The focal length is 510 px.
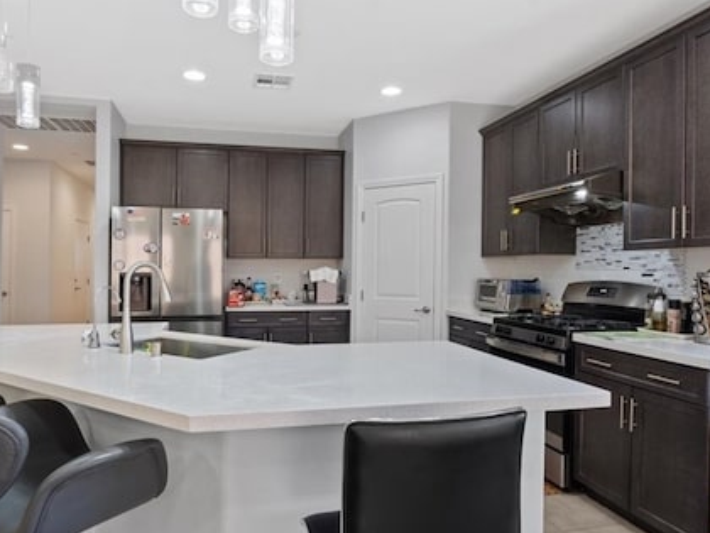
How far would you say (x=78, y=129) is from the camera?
503 cm

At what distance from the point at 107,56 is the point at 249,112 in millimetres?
1453

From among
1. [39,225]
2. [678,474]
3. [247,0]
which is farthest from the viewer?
[39,225]

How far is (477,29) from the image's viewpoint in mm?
3053

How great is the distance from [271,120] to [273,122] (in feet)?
0.18

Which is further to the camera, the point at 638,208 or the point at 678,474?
the point at 638,208

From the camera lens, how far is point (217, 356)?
215 cm

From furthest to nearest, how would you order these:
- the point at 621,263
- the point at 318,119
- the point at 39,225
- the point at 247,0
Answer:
the point at 39,225 → the point at 318,119 → the point at 621,263 → the point at 247,0

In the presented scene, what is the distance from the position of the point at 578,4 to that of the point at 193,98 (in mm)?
2906

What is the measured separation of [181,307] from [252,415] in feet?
11.1

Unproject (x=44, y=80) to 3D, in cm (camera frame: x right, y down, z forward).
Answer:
(-233, -139, 373)

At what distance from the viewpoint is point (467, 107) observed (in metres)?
4.44

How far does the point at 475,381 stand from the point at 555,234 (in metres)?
2.59

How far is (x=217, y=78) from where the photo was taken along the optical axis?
376cm

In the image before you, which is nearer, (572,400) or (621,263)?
(572,400)

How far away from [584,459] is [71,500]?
103 inches

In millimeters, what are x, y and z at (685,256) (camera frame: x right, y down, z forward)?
(1850, -55, 3007)

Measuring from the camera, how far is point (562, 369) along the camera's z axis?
9.78 feet

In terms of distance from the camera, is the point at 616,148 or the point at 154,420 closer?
the point at 154,420

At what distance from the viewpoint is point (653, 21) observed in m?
2.98

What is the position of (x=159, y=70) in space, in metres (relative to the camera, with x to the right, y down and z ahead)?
(-1.39, -1.39, 3.59)

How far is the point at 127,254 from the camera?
4.29 m

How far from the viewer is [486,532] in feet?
3.90
